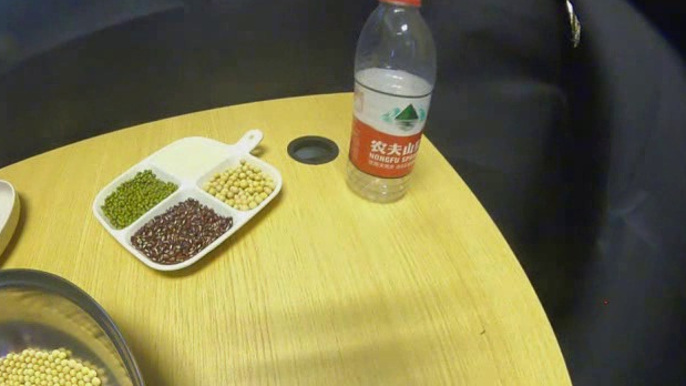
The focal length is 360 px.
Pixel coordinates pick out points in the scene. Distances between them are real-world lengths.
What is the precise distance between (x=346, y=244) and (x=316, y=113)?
24.3cm

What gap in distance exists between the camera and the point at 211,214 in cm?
28.9

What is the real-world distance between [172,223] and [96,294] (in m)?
0.10

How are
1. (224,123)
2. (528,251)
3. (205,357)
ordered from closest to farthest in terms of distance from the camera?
(205,357) → (224,123) → (528,251)

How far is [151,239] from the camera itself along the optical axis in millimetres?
261

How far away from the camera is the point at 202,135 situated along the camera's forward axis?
0.42m

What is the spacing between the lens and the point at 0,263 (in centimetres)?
24.1

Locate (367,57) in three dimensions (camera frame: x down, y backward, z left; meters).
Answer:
(-0.114, -0.248, -0.026)

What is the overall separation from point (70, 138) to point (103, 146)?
81 millimetres

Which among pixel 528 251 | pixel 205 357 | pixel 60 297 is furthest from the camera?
pixel 528 251

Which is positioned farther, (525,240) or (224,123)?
(525,240)

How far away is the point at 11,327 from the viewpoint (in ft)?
0.55

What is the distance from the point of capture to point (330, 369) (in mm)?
203

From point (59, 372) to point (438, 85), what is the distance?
0.61 metres

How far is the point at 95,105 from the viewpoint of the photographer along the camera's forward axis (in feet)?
1.34

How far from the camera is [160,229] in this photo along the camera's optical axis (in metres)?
0.27

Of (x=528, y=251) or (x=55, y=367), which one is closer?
(x=55, y=367)

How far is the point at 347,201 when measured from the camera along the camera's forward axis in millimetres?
331

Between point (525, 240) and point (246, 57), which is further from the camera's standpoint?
point (525, 240)

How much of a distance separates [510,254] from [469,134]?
1.109 ft

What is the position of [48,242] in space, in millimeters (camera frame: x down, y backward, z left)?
(41, -270, 297)

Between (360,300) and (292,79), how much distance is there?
14.53 inches

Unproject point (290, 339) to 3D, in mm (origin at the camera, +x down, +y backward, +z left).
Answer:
(111, -218, 31)
